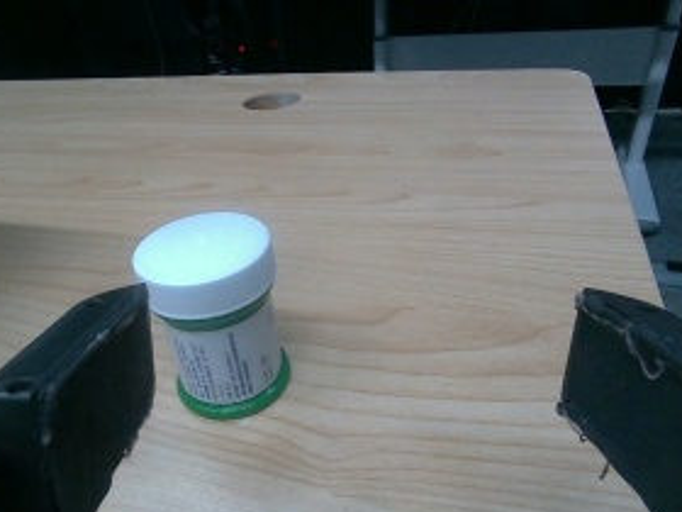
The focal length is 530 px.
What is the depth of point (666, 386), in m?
0.071
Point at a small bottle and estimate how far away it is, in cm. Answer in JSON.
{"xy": [205, 259], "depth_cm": 14.9}
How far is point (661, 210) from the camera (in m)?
1.323
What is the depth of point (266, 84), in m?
0.493
